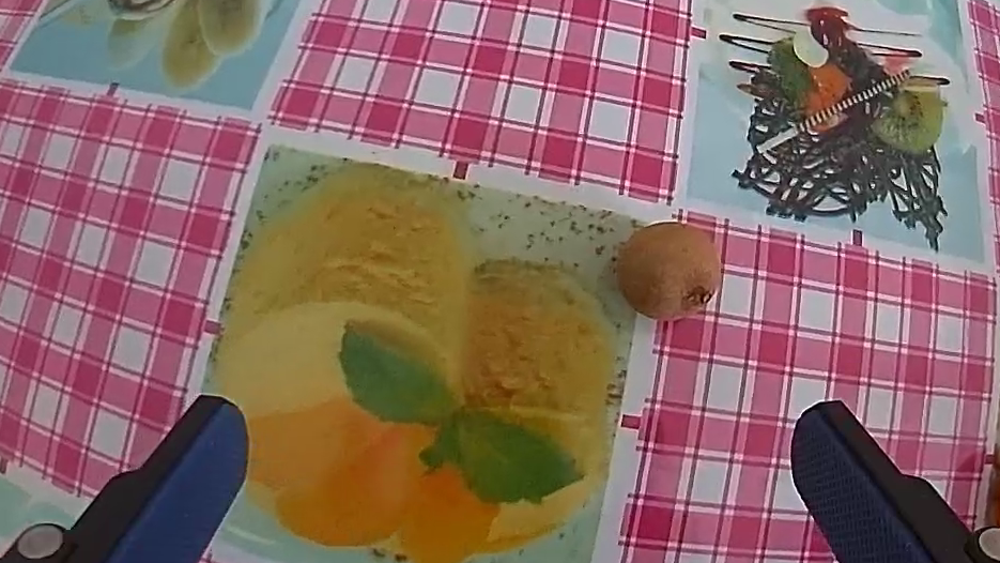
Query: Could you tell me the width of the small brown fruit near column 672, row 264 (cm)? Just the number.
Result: 2.7
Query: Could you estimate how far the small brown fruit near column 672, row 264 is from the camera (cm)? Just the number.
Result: 15.7
